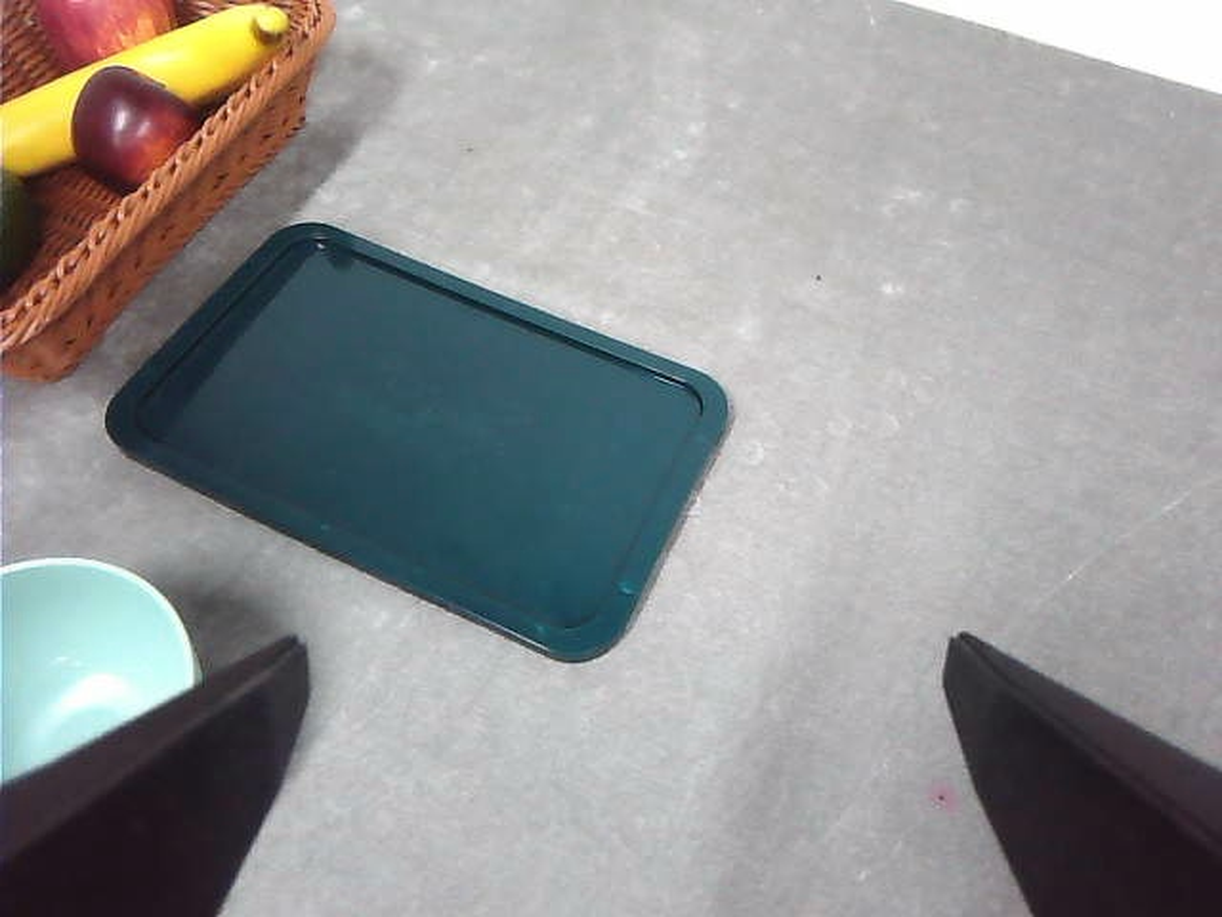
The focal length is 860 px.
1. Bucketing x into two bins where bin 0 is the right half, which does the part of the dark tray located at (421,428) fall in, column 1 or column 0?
Column 1
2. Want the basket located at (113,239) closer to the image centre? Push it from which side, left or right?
Left
